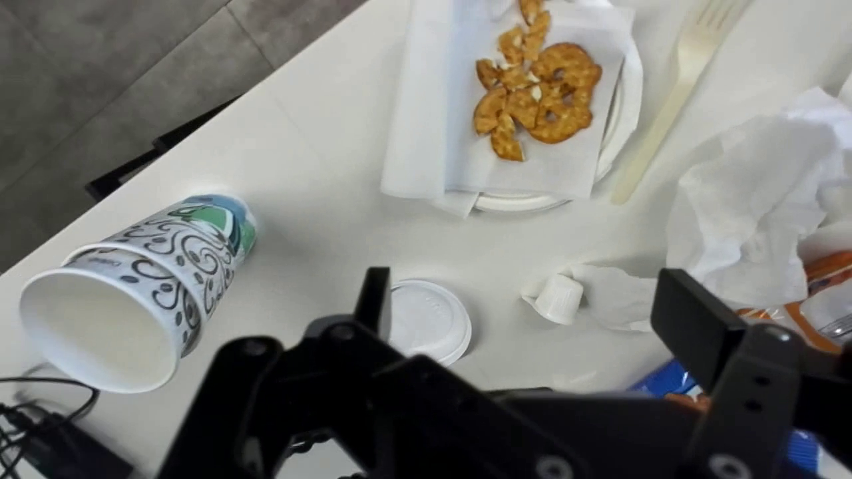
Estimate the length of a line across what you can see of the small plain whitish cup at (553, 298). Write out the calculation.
Actual size ≈ 3.7 cm
Edges: (544, 317), (565, 275)
Apparent size = √((565 - 544)² + (317 - 275)²) = 47 px
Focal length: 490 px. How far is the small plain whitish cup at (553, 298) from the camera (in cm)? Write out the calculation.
Depth = focal length · actual size / apparent size = 490 · 3.7 / 47 = 38.6 cm
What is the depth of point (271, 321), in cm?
43.5
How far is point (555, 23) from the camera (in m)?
0.29
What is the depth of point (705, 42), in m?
0.30
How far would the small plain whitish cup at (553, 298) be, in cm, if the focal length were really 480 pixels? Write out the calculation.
Depth = focal length · actual size / apparent size = 480 · 3.7 / 47 = 37.8 cm
